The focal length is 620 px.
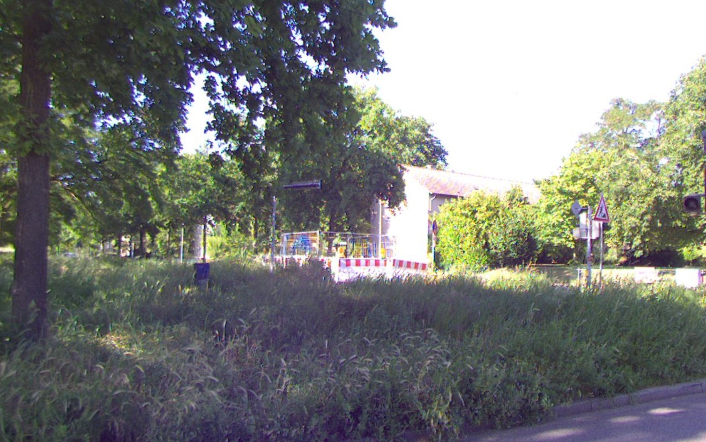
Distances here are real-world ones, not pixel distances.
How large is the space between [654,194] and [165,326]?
31.9 m

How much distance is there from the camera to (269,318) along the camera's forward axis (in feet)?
21.6

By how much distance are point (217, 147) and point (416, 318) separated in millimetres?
3279

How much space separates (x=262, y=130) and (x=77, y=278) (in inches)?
359

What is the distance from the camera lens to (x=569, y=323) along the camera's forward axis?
673cm

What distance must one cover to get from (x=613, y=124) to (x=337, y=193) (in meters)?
32.1

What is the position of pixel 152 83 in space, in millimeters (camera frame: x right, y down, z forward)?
(-1884, -1241, 5872)

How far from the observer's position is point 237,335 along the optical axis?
591cm

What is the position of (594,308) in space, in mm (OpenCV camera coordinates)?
(3059, 1066, 7767)

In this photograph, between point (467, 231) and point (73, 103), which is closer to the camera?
point (73, 103)

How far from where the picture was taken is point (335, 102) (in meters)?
6.40

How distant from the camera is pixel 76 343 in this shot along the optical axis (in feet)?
19.3

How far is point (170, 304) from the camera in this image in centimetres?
890

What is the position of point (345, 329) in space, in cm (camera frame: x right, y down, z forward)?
(-9, 128, 750)

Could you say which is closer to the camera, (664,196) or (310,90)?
(310,90)

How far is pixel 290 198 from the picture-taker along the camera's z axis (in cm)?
3299

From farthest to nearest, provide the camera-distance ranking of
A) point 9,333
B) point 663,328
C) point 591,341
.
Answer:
point 663,328 > point 591,341 > point 9,333

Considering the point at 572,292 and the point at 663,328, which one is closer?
the point at 663,328

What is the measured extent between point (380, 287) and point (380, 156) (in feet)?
78.0

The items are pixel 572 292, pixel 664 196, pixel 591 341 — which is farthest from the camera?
pixel 664 196

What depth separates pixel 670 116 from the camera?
34.7m

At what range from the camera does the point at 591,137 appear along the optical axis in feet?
188

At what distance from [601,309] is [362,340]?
327 cm
